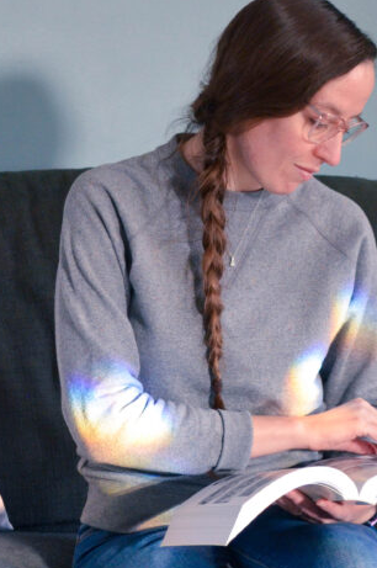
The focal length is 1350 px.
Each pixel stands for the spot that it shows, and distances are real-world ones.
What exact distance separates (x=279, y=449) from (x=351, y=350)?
9.2 inches

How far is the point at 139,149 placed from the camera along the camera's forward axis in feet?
8.03

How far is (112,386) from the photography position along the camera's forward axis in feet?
5.37

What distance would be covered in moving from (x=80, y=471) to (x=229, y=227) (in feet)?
1.24

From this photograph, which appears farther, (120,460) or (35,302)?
(35,302)

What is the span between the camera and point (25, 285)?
2063 mm

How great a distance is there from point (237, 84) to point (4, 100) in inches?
28.6

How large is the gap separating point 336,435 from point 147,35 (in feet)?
3.32

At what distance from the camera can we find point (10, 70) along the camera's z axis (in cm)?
237

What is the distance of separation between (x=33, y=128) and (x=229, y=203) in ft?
2.20

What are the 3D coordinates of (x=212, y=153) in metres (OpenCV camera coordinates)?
(0.03, -0.17, 1.80)

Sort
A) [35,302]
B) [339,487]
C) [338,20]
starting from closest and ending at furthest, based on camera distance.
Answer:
[339,487], [338,20], [35,302]

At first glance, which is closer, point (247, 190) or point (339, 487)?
point (339, 487)

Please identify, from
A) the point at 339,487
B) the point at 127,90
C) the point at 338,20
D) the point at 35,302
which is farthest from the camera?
the point at 127,90

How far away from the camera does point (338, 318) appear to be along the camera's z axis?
1.84 metres

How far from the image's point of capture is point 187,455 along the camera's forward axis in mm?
1637

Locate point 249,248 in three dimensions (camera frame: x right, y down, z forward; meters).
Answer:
(0.08, -0.05, 1.82)

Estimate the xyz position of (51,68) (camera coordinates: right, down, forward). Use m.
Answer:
(-0.24, -0.38, 2.39)

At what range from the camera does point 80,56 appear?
2400 millimetres

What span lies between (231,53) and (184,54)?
698 millimetres

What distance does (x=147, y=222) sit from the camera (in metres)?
1.75

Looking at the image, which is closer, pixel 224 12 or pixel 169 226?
pixel 169 226

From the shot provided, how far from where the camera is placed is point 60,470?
2.01m
